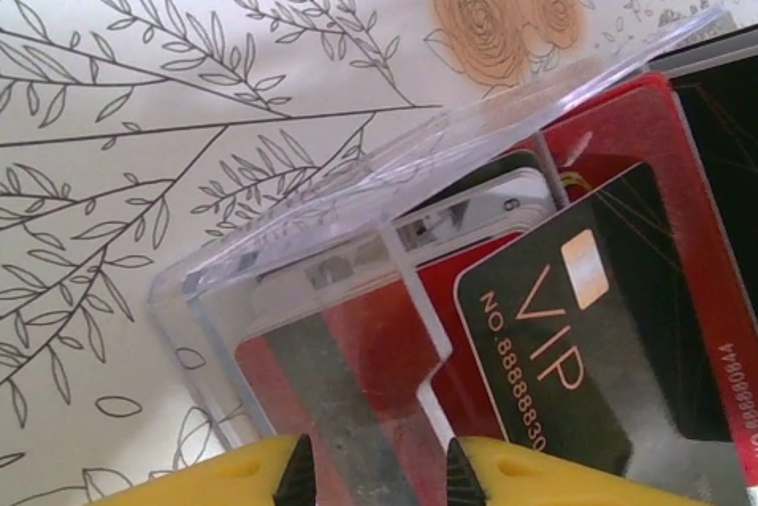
how much further does the gripper need to advance to be level with the black VIP card at x=578, y=314
In centimeters, please. Format: JSON -> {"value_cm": 1.1}
how much do i slide the jaws over and up or down so they're lined up on the black VIP card at x=578, y=314
In centimeters, please. Format: JSON Positive means right and down. -> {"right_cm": 3.0, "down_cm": -2.0}
